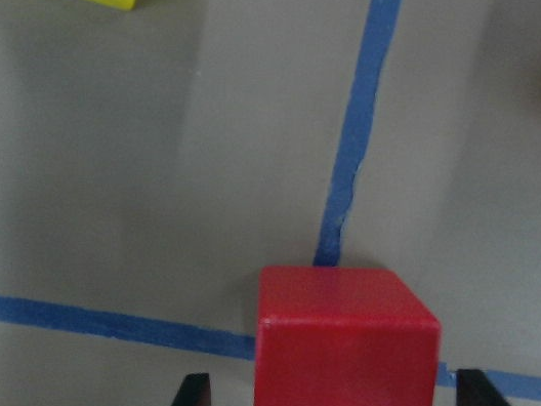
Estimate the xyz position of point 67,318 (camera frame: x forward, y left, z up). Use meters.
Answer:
(0.172, 0.073, -0.041)

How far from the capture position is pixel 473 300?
0.570ft

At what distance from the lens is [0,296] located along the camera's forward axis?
17.1 cm

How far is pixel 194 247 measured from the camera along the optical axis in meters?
0.17

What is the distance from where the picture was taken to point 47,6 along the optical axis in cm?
15.5

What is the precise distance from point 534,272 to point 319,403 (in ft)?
0.33

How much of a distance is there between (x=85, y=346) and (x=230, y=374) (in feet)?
0.18

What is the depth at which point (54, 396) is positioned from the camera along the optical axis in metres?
0.18

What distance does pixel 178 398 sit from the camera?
13.4 centimetres

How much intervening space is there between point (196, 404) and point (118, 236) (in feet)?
0.22

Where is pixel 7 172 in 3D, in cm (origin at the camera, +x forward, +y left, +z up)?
(16.4, 8.8, 1.0)

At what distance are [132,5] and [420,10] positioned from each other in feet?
0.30

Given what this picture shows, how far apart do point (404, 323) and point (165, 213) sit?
0.09 metres

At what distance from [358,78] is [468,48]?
0.127 feet

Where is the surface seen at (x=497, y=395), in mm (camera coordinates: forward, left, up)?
(126, -62, -53)

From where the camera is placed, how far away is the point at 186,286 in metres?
0.17

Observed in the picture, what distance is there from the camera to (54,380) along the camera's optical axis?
17.7 centimetres

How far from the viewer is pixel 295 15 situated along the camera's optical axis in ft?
0.51
